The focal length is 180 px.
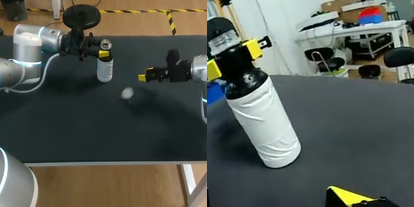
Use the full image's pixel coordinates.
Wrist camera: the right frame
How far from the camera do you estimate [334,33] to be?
2.00 meters

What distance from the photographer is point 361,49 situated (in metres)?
3.13

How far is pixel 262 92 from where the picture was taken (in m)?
0.21

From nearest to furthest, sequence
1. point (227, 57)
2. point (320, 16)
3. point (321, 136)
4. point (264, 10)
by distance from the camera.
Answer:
point (227, 57) < point (321, 136) < point (320, 16) < point (264, 10)

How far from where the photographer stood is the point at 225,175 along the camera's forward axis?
0.26m

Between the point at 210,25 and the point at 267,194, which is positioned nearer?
the point at 267,194

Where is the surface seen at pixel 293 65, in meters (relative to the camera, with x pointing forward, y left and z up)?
(2.834, 0.257, 0.601)

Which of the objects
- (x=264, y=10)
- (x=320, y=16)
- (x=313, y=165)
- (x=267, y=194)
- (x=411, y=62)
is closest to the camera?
(x=267, y=194)

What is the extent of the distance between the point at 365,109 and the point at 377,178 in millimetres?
162

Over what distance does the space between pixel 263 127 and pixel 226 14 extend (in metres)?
2.37

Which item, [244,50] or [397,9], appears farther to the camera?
[397,9]

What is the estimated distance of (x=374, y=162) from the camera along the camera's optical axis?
220mm

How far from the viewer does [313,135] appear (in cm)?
30.8

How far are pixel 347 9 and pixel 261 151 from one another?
10.504 ft

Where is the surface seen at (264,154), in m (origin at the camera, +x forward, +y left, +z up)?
(0.238, 0.062, -0.069)

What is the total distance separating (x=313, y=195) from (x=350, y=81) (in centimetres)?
34.5

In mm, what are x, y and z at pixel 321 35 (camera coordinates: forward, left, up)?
(2137, -165, 823)

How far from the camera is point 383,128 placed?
0.27m

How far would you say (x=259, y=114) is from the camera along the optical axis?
214mm

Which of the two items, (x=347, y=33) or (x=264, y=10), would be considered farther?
(x=264, y=10)

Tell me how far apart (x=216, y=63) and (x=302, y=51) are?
2798mm

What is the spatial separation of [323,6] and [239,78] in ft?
10.39

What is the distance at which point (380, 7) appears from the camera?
290.4 cm
